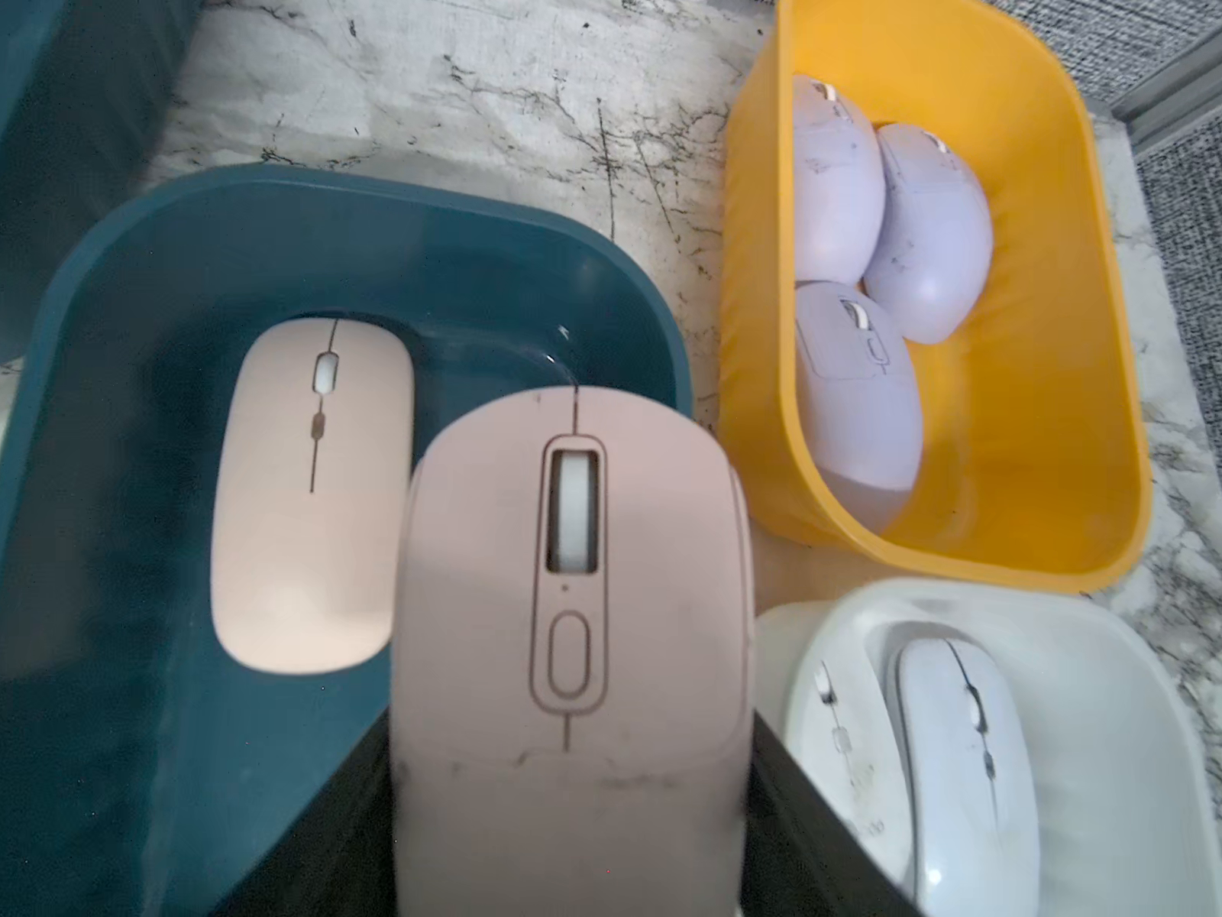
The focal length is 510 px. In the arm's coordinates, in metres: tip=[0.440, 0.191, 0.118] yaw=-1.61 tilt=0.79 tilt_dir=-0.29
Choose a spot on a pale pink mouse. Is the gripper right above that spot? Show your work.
Pale pink mouse: at (570, 635)
Spot straight below the gripper: (580, 740)
Gap right in the image ≈ -0.009 m
Gap up in the image ≈ 0.019 m
Image right, in the arm's axes = (cos(yaw), sin(yaw)) = (cos(-1.61), sin(-1.61)) = (-0.039, -0.999)
Image up, in the arm's axes = (-sin(yaw), cos(yaw)) = (0.999, -0.039)
Move = gap right × image right + gap up × image up = -0.009 × (-0.039, -0.999) + 0.019 × (0.999, -0.039) = (0.019, 0.008) m
Target = tip + move = (0.440, 0.191) + (0.019, 0.008) = (0.459, 0.199) m
Length of the move = √(0.019² + 0.008²) = 0.021 m
Lined up (within 0.02 m)? 0.021 ≥ 0.02, so no
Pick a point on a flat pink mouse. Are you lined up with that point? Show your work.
Flat pink mouse: at (311, 507)
Spot straight below the gripper: (580, 740)
Gap right in the image ≈ -0.067 m
Gap up in the image ≈ 0.049 m
Image right, in the arm's axes = (cos(yaw), sin(yaw)) = (cos(-1.61), sin(-1.61)) = (-0.039, -0.999)
Image up, in the arm's axes = (-sin(yaw), cos(yaw)) = (0.999, -0.039)
Move = gap right × image right + gap up × image up = -0.067 × (-0.039, -0.999) + 0.049 × (0.999, -0.039) = (0.052, 0.065) m
Target = tip + move = (0.440, 0.191) + (0.052, 0.065) = (0.492, 0.256) m
Length of the move = √(0.052² + 0.065²) = 0.083 m
Lined up (within 0.02 m)? 0.083 ≥ 0.02, so no
